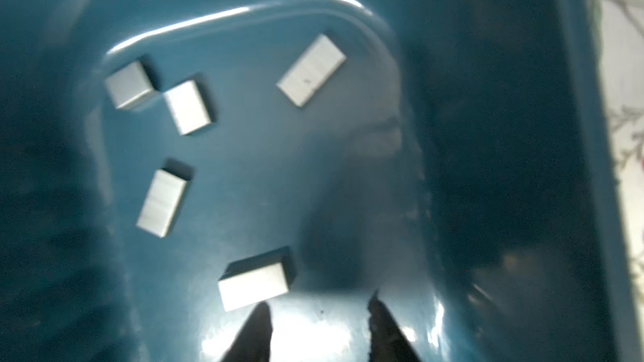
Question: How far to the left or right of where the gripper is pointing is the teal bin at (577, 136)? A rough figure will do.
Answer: 5 centimeters to the right, roughly.

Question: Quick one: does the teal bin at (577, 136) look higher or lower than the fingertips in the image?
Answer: The teal bin at (577, 136) is higher in the image.

